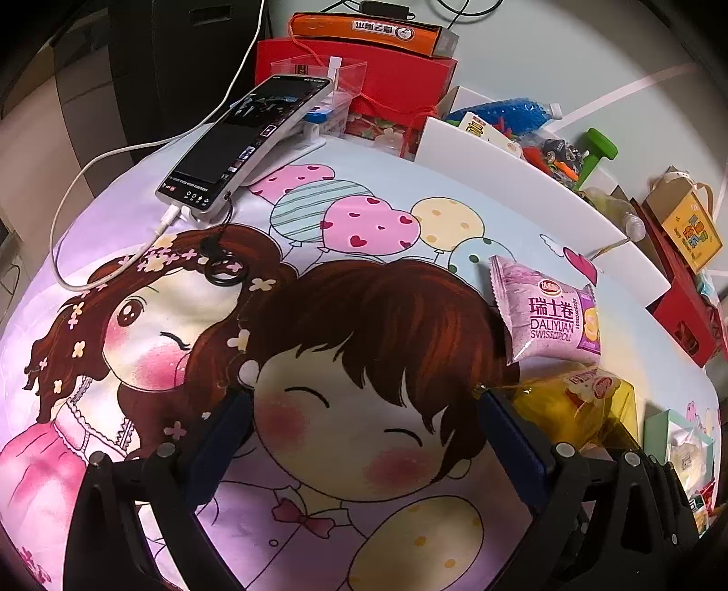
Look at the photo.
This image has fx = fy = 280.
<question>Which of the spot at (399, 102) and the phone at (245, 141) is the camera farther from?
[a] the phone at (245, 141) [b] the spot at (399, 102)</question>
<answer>b</answer>
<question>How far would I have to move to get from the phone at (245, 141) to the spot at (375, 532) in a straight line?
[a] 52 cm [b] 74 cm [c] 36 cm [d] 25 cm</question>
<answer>d</answer>
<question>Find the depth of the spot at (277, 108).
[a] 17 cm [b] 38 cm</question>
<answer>a</answer>
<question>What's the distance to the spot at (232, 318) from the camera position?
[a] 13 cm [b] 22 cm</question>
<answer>a</answer>
